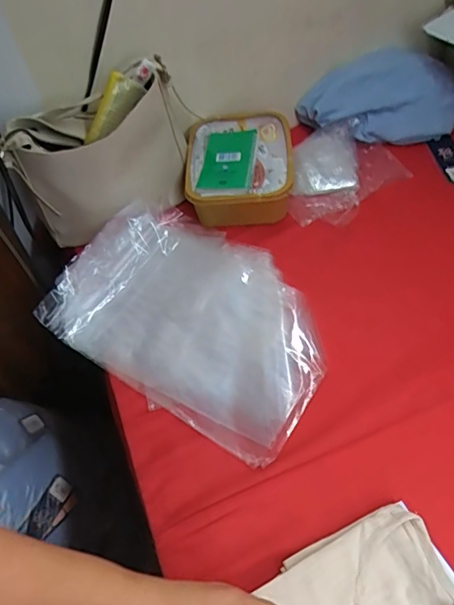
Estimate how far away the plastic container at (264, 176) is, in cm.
75.7
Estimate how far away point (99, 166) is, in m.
0.633
